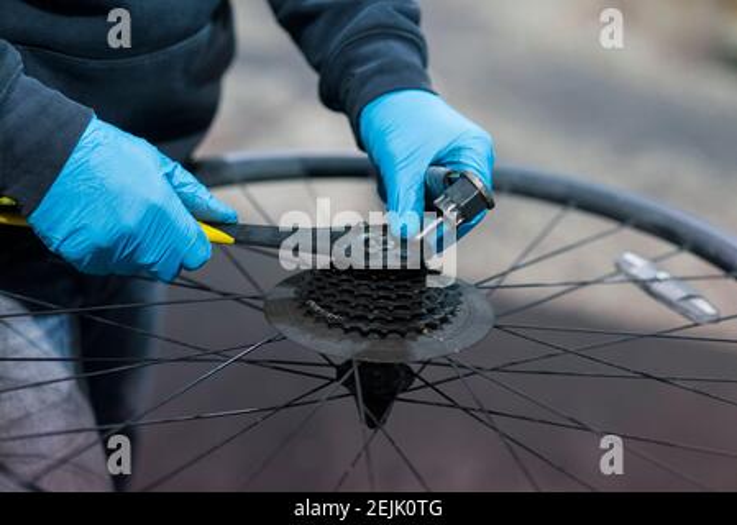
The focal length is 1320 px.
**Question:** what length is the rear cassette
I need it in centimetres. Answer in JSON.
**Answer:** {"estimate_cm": 14.9}

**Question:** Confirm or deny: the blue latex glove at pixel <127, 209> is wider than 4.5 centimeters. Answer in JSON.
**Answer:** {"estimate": true}

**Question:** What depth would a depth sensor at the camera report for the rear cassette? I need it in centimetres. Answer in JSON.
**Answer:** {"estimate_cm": 84.9}

